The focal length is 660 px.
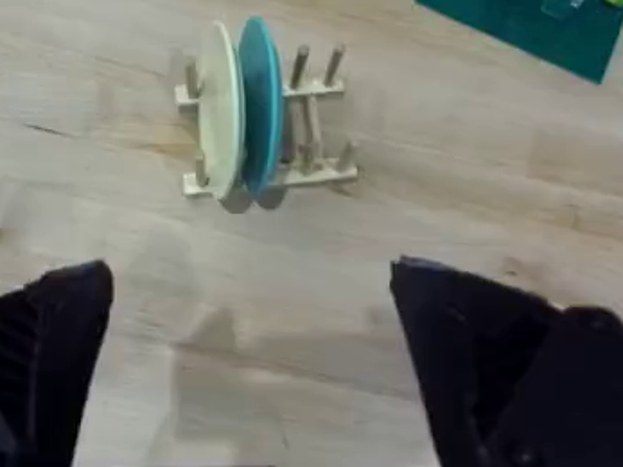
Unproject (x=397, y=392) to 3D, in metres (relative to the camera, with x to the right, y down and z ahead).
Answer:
(0.059, 0.112, 0.471)

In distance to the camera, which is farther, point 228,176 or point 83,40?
point 83,40

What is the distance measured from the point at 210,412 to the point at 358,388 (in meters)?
0.104

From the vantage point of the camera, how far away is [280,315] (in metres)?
0.469

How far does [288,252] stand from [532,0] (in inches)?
11.25

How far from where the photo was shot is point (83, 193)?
465mm

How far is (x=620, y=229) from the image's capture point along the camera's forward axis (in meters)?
0.520

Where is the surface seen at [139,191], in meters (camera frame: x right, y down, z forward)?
(-0.126, -0.031, 0.471)

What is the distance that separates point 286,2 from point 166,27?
0.097m

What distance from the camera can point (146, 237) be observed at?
465 mm

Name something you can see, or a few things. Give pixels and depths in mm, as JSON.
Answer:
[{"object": "cream-yellow plate", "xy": [219, 106], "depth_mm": 411}, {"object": "darker teal plate", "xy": [261, 92], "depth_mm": 399}, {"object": "dish rack", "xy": [275, 139], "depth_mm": 386}]

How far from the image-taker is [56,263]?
17.80 inches

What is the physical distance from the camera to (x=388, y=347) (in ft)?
1.562

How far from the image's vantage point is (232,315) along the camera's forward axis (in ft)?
1.521

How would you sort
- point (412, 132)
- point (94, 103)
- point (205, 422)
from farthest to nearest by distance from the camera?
point (412, 132)
point (94, 103)
point (205, 422)

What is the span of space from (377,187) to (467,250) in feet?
0.264

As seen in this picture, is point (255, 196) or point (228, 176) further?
point (255, 196)

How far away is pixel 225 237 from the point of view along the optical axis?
18.66 inches
